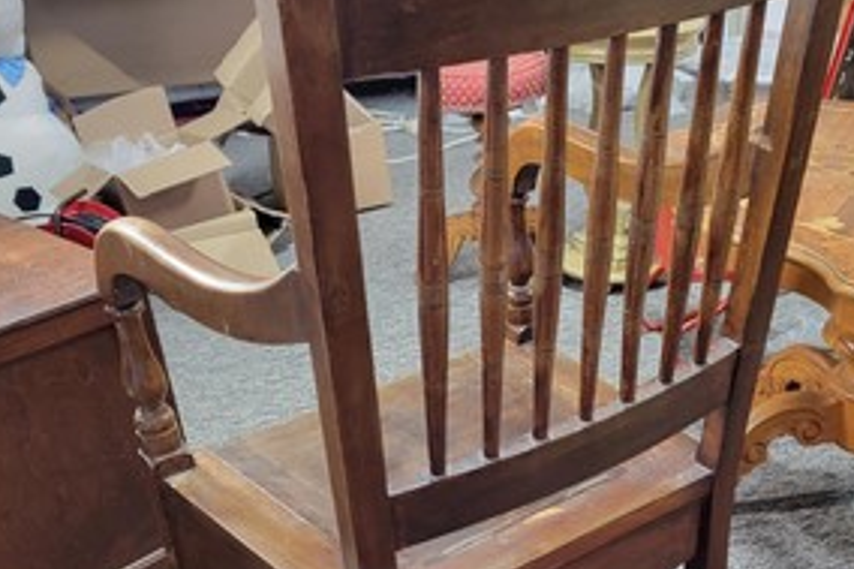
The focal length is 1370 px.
Tell me the distance from the viewpoint to the chair backrest @ (x=551, y=13). Tell me briefly.
Answer: The camera is 113cm from the chair backrest @ (x=551, y=13).
how wide the cardboard box @ (x=193, y=149) is? Tell me briefly.
Answer: Somewhere near 40cm.
How much length does the cardboard box @ (x=193, y=149) have? Tell me briefly.
Answer: My estimate is 67cm.
